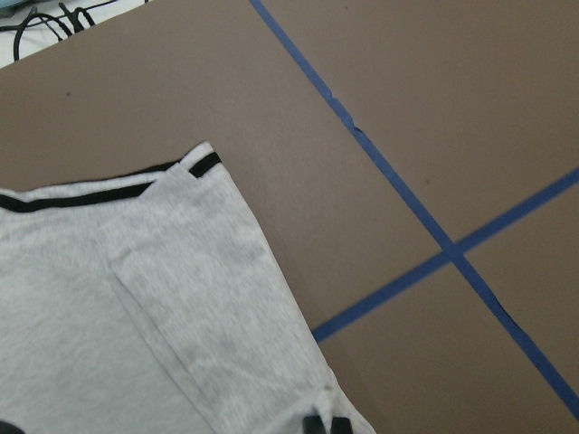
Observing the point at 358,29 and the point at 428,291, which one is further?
the point at 358,29

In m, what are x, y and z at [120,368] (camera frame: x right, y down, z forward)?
(-0.119, 0.107, 0.293)

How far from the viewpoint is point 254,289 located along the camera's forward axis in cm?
30.2

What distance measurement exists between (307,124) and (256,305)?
170mm

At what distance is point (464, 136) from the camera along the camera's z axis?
0.35 metres

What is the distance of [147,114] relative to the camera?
0.40 m

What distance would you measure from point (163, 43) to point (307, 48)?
0.15m

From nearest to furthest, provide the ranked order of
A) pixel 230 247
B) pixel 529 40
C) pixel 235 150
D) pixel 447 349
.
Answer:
pixel 447 349, pixel 230 247, pixel 235 150, pixel 529 40

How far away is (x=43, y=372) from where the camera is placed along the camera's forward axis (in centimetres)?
29.6

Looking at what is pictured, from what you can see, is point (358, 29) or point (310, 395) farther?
point (358, 29)

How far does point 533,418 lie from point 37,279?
36.5cm

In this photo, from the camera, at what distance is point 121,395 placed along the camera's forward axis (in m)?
0.28

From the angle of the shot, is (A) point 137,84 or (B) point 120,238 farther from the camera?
(A) point 137,84

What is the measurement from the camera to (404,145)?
0.36 meters

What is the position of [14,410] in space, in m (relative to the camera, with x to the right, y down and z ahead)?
(-0.191, 0.135, 0.286)

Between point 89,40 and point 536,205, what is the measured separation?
1.514 ft

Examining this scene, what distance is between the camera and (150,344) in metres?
0.30

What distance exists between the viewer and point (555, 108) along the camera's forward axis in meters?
0.36

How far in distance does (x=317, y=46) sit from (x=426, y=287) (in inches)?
10.15

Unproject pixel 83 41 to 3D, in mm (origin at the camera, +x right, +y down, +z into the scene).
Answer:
(-222, -188, 448)

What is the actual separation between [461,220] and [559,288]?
3.16 inches

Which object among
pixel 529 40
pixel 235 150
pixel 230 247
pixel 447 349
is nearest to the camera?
pixel 447 349

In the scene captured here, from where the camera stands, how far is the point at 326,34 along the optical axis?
1.384ft
